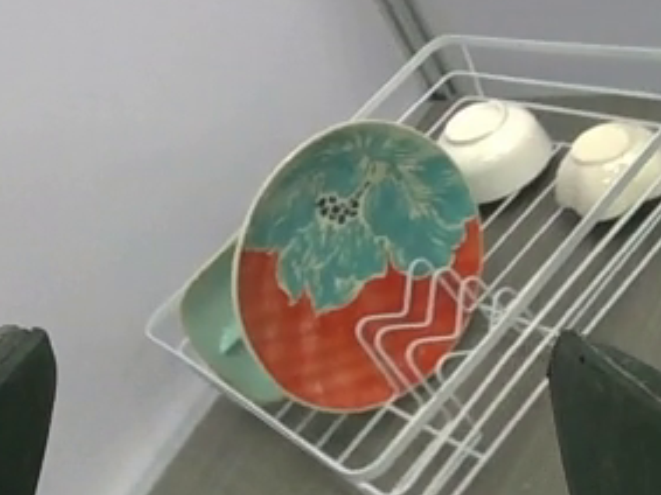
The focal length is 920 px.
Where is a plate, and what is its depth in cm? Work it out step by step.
Position in the image: (353, 314)
Endpoints: (304, 403), (413, 130)
Apparent size = sqrt((413 - 304)^2 + (403 - 130)^2) = 294 px
Real size ≈ 21.5 cm
Distance = focal length * real size / apparent size = 920 * 21.5 / 294 = 67.3 cm
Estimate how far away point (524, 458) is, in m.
0.631
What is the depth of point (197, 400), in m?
0.853
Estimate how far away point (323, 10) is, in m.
0.959
